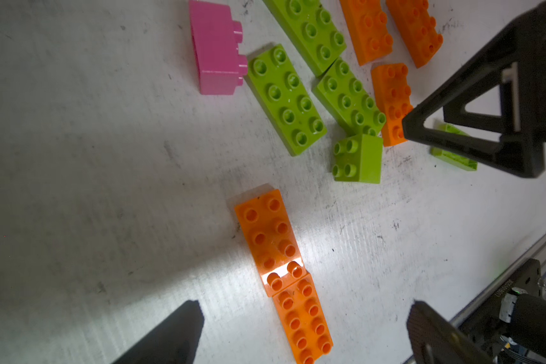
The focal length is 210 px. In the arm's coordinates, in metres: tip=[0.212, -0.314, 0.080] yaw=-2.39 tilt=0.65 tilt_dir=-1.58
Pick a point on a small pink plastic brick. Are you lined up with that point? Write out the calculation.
Small pink plastic brick: at (217, 50)
Spot straight below the gripper: (268, 272)
Error right in the picture ≈ -0.032 m
Error up in the picture ≈ 0.116 m
Picture right, in the arm's axes = (cos(yaw), sin(yaw)) = (cos(-2.39), sin(-2.39)) = (-0.731, -0.683)
Picture up, in the arm's axes = (-sin(yaw), cos(yaw)) = (0.683, -0.731)
Move = error right × picture right + error up × picture up = -0.032 × (-0.731, -0.683) + 0.116 × (0.683, -0.731) = (0.103, -0.063) m
New position = tip + move = (0.212, -0.314) + (0.103, -0.063) = (0.315, -0.377) m
Length of the move = √(0.103² + (-0.063)²) = 0.121 m
Lined up (within 0.02 m)? 0.121 ≥ 0.02, so no
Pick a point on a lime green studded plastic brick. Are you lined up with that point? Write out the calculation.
Lime green studded plastic brick: at (286, 100)
Spot straight below the gripper: (268, 272)
Error right in the picture ≈ 0.013 m
Error up in the picture ≈ 0.107 m
Picture right, in the arm's axes = (cos(yaw), sin(yaw)) = (cos(-2.39), sin(-2.39)) = (-0.731, -0.683)
Picture up, in the arm's axes = (-sin(yaw), cos(yaw)) = (0.683, -0.731)
Move = error right × picture right + error up × picture up = 0.013 × (-0.731, -0.683) + 0.107 × (0.683, -0.731) = (0.064, -0.087) m
New position = tip + move = (0.212, -0.314) + (0.064, -0.087) = (0.276, -0.401) m
Length of the move = √(0.064² + (-0.087)²) = 0.108 m
Lined up (within 0.02 m)? 0.108 ≥ 0.02, so no
